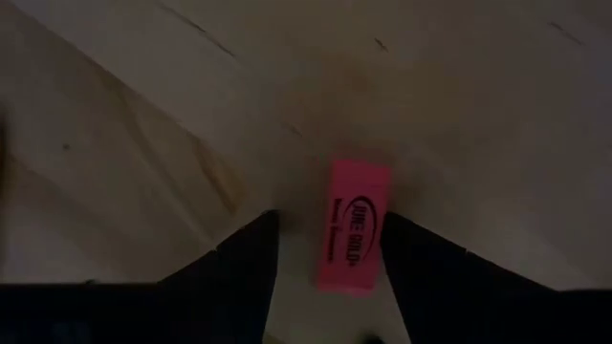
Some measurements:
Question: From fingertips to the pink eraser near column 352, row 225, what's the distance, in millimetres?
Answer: 6

